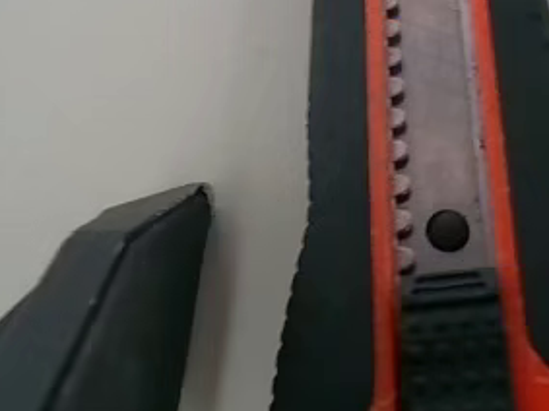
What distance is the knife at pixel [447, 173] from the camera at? about 84 mm
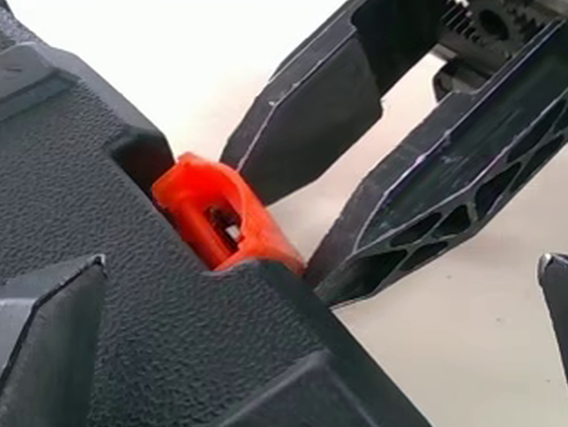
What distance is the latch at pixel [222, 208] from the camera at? about 143 mm
